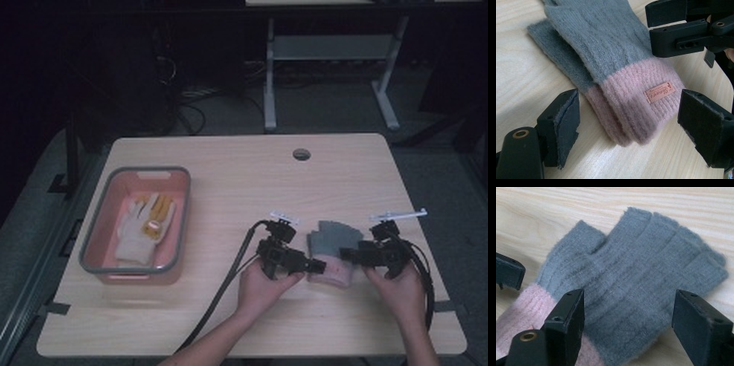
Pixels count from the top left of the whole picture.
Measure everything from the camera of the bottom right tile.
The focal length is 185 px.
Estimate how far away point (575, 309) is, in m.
0.080
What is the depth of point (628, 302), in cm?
13.2
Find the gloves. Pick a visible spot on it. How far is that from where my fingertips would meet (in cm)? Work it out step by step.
Where the fingertips would meet: pixel (625, 299), depth ~ 11.2 cm
Gloves: pixel (643, 272), depth ~ 13.9 cm
Forward = object depth - fingertip depth = 13.9 - 11.2 = 2.7 cm
Right of the fingertips ~ 1.6 cm
Down from the fingertips ~ -1.9 cm
Straight-line distance = sqrt(forward**2 + right**2 + down**2) = sqrt(2.7**2 + 1.6**2 + (-1.9)**2) = 3.7 cm
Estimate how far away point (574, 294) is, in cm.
9.3
